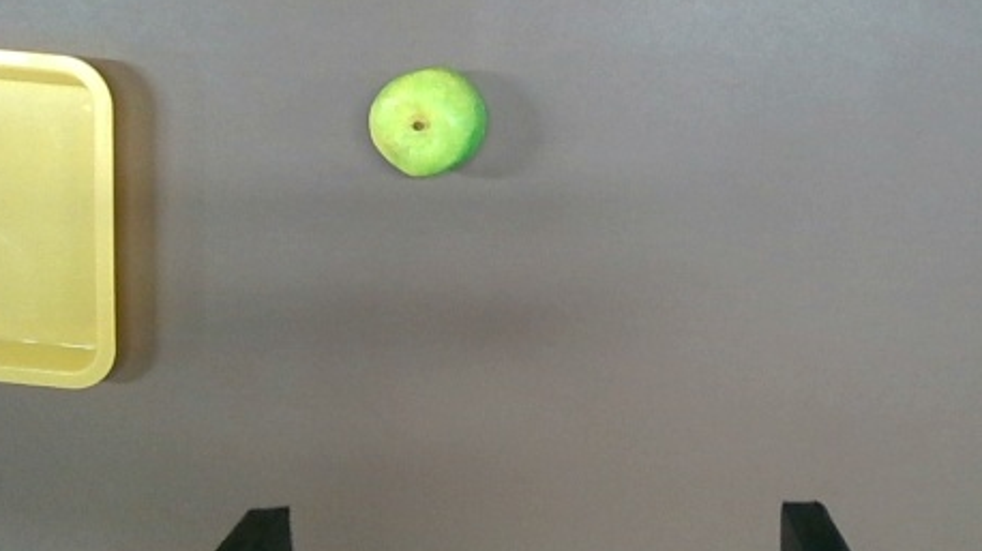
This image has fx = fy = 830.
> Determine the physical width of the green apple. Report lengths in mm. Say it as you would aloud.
Eighty-two millimetres.
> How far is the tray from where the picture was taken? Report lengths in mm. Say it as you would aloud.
Six hundred fifty-six millimetres.
